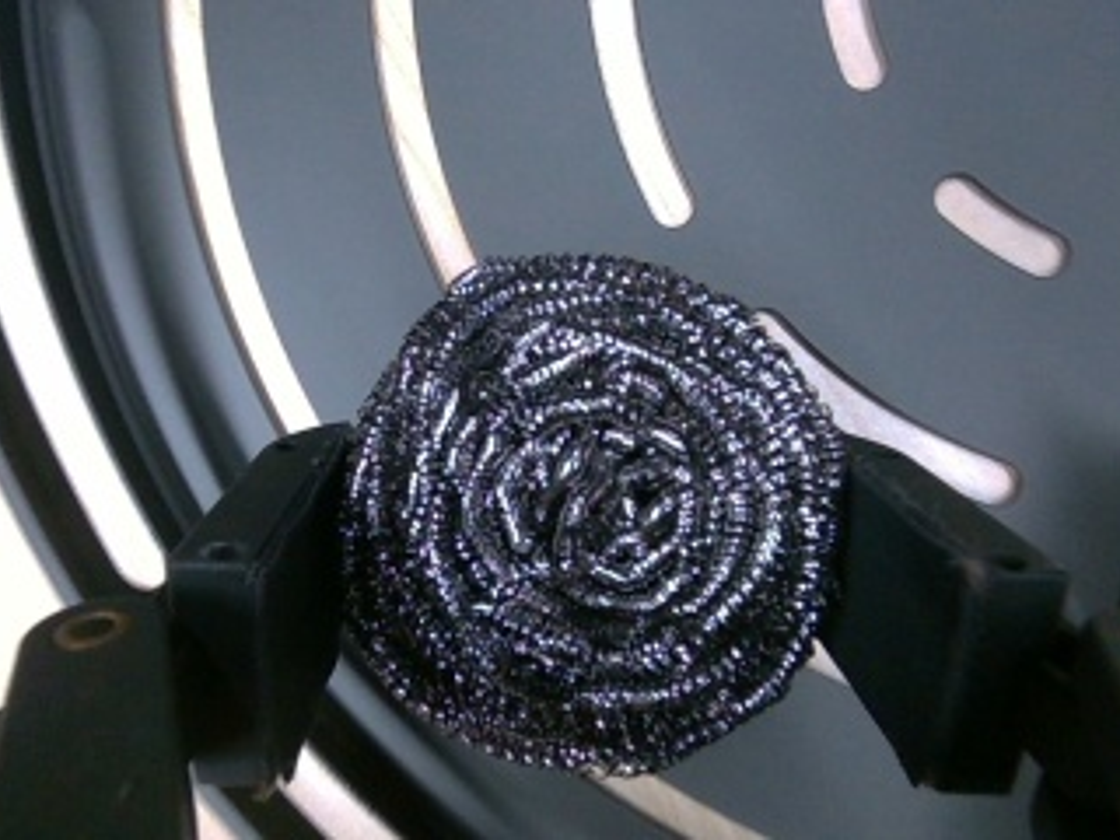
Question: Does the round steel scourer @ (600,453) fit in 4 inches of space side to side?
A. Yes
B. No
Answer: A. Yes

Question: how far away is the round steel scourer @ (600,453) from the camera in this shot
A. 0.7 inches
B. 0.3 inches
C. 3.1 inches
D. 1.4 inches
Answer: C. 3.1 inches

